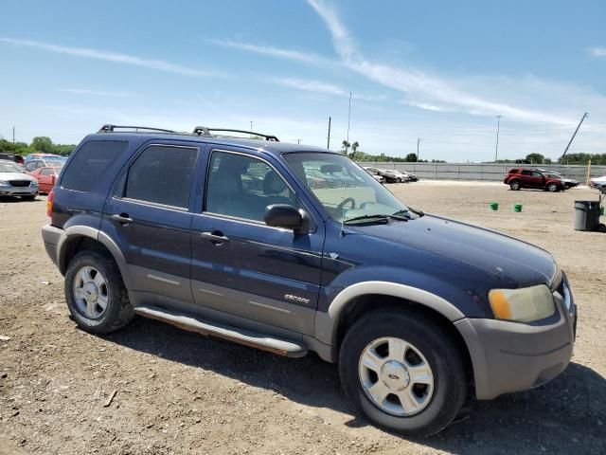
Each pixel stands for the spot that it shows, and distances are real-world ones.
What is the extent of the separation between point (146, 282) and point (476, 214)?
15.4m

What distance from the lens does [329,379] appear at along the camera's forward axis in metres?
3.88

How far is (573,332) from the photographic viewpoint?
3156 millimetres

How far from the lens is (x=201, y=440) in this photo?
9.91ft

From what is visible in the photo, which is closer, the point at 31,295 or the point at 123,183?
the point at 123,183

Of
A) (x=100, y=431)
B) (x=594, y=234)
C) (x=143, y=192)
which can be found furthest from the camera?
(x=594, y=234)

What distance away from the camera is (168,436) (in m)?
3.05

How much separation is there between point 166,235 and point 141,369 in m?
1.11

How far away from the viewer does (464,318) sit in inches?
111

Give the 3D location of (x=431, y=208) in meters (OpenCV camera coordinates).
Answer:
(5.38, -0.81, 20.34)

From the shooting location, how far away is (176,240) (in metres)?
3.95

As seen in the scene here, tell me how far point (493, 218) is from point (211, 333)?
14.2 m

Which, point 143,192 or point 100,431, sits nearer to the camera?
point 100,431

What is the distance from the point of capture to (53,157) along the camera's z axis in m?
26.1

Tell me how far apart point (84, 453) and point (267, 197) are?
2.05m

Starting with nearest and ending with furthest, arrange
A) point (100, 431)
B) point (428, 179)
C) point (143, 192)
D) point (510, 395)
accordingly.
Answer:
point (100, 431), point (510, 395), point (143, 192), point (428, 179)

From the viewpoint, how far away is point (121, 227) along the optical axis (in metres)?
4.29

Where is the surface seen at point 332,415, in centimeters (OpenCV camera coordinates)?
(21, 129, 334)

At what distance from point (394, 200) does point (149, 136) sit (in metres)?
2.32

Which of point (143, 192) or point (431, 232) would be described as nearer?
point (431, 232)

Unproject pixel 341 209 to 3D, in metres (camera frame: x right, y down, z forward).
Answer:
(0.28, -0.14, 3.60)

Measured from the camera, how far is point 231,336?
3639 mm

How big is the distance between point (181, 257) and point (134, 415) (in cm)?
123
